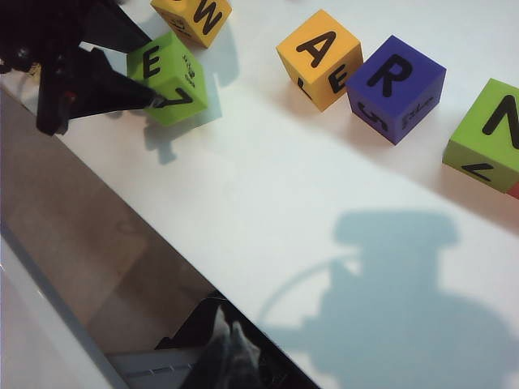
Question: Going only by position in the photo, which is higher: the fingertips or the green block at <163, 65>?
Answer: the green block at <163, 65>

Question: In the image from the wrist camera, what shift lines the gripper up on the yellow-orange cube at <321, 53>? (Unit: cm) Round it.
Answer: 5 cm right, 2 cm up

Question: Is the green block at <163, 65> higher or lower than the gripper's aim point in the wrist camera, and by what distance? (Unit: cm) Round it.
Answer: 1 cm up

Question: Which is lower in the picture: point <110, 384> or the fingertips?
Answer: point <110, 384>

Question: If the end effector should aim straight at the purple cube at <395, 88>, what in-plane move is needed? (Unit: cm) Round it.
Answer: 10 cm right, 1 cm up

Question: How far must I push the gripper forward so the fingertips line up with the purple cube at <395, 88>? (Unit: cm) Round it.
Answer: about 21 cm

